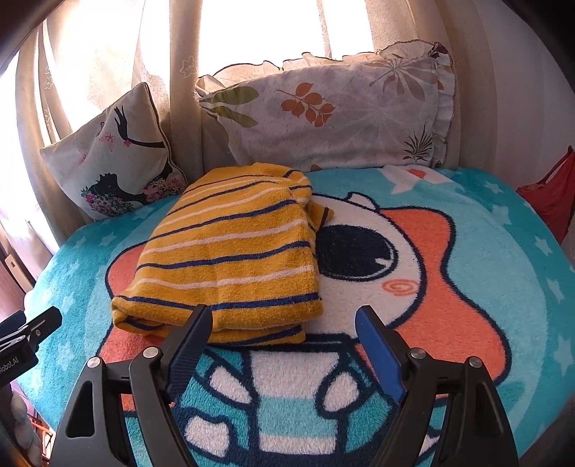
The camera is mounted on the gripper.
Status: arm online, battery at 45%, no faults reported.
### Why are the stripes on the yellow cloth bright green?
The stripes on the yellow cloth are actually dark blue and white, not bright green.

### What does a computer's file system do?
It organizes how files are stored and found on a storage drive.

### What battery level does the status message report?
45%

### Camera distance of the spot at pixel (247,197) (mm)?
210 millimeters

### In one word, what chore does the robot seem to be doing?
Folding

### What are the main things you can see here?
Bed, pillows, folded striped cloth, curtains, gripper

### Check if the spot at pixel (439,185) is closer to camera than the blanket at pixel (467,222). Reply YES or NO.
NO

